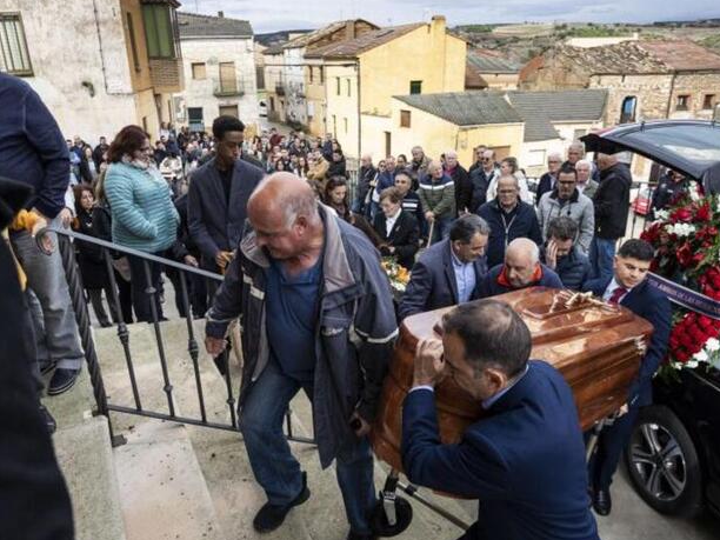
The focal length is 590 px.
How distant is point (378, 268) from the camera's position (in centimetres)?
280

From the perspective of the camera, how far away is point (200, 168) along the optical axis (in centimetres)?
464

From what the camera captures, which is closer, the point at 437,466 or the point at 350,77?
the point at 437,466

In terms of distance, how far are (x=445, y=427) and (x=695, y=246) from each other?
104 inches

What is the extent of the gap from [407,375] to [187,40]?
1833 inches

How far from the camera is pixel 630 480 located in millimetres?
4348

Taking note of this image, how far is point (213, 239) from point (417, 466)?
9.93ft

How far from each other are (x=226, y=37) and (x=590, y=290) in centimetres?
4464

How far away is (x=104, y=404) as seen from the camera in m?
3.23

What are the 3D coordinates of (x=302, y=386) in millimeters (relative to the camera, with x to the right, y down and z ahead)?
(-299, 611, 3039)

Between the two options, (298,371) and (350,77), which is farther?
(350,77)

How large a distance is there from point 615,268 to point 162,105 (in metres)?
27.5

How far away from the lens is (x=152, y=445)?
3385 mm

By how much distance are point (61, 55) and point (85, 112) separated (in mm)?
1628

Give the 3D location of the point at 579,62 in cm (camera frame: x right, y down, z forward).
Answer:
(1374, -1291, 3850)

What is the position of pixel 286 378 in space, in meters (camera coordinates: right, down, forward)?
(-0.38, 0.55, 2.97)

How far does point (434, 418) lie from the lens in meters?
2.29

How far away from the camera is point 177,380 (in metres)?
4.45

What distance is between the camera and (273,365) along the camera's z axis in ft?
9.70

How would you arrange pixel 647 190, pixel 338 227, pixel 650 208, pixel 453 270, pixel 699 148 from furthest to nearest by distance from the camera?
pixel 647 190
pixel 650 208
pixel 699 148
pixel 453 270
pixel 338 227

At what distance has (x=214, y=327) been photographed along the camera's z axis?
3.18 metres

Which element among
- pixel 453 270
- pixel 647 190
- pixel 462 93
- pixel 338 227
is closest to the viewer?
pixel 338 227

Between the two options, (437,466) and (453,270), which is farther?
(453,270)
